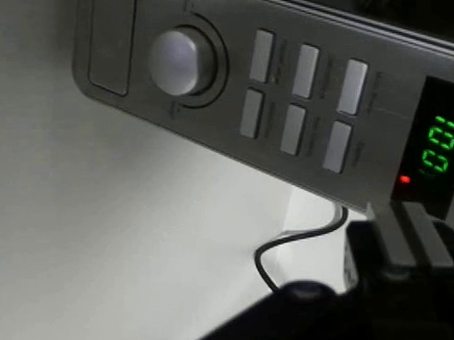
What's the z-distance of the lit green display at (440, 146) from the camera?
Approx. 268 mm
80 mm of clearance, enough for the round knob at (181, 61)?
Yep
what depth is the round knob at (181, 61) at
Approx. 308 mm
